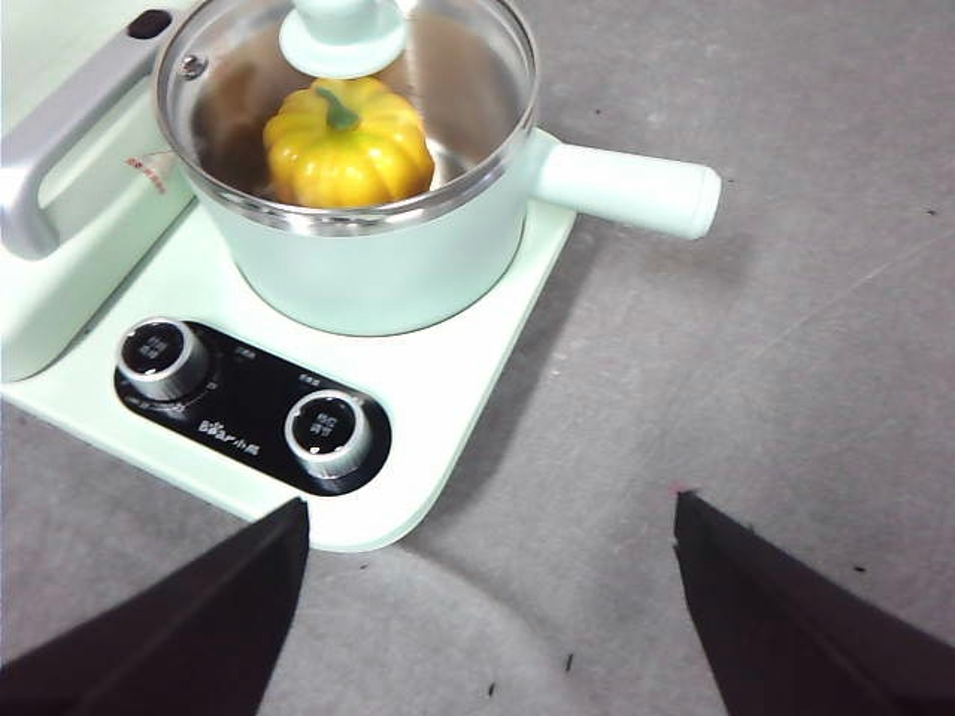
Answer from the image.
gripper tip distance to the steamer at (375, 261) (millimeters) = 168
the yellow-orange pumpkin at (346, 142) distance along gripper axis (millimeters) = 227
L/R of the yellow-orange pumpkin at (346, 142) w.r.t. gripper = left
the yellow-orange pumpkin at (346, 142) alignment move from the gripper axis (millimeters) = left 67 and up 51
